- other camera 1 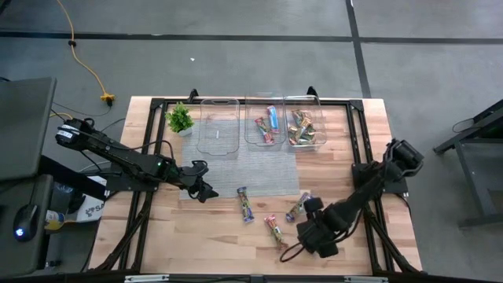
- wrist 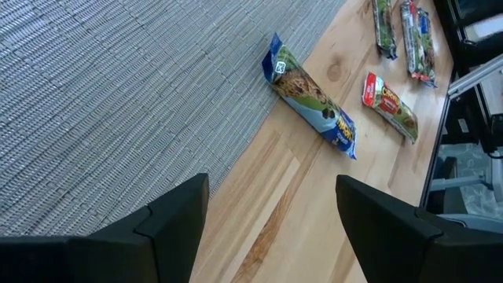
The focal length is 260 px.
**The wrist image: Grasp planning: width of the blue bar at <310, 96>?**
2.7 cm, roughly.

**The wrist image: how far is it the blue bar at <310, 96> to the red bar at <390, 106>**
Around 14.8 cm, point to point.

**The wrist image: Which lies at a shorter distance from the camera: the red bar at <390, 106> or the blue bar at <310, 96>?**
The blue bar is closer.

